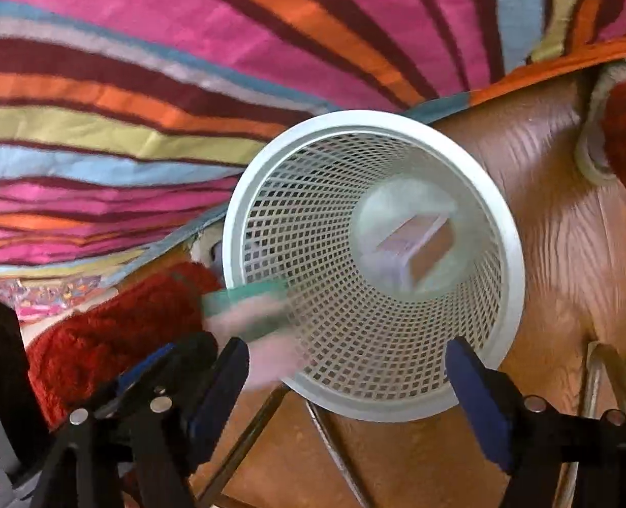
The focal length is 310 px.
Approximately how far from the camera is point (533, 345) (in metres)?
0.35

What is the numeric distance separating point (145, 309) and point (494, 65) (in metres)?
0.40

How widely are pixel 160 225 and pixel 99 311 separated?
0.441 ft

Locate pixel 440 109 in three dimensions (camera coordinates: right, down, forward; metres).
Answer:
(0.122, -0.143, 0.264)

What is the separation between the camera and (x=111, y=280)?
58.0 centimetres

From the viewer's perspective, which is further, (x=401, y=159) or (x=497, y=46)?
(x=401, y=159)

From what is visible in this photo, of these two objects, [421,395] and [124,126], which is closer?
[124,126]

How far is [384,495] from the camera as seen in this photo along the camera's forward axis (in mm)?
547

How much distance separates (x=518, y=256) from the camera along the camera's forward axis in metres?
0.16

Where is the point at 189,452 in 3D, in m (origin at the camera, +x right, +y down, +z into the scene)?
(-0.034, 0.051, 0.065)

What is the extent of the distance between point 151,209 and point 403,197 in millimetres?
304

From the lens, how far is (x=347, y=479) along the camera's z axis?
564 millimetres

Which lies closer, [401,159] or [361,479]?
[401,159]

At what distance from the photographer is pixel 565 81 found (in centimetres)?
25.4

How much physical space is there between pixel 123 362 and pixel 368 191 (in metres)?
0.35

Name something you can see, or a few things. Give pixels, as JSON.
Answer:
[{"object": "pink-and-tan carton", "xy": [417, 251]}]

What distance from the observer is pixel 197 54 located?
11.6cm

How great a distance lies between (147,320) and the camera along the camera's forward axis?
30.1 centimetres
